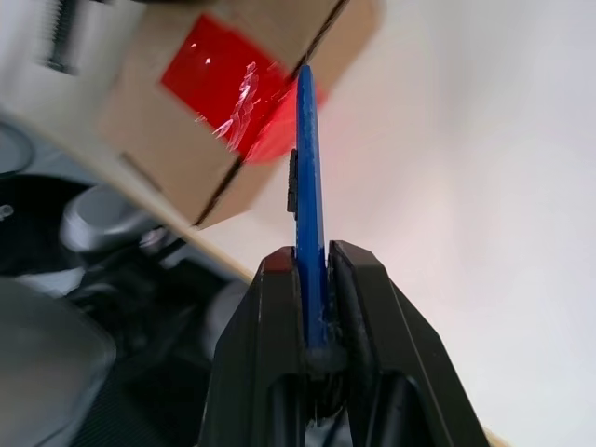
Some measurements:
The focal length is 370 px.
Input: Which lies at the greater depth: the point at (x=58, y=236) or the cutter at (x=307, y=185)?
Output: the point at (x=58, y=236)
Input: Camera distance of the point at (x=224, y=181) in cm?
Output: approx. 19.4 cm
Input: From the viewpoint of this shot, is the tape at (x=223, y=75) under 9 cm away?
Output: nope
